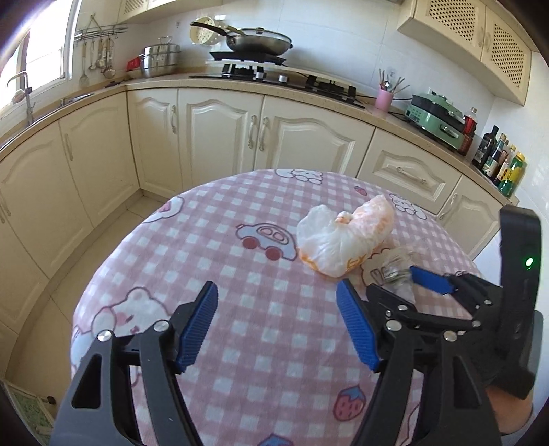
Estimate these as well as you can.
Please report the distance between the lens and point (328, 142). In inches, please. 27.2 inches.
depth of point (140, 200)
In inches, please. 48.1 inches.
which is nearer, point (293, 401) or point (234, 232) Point (293, 401).
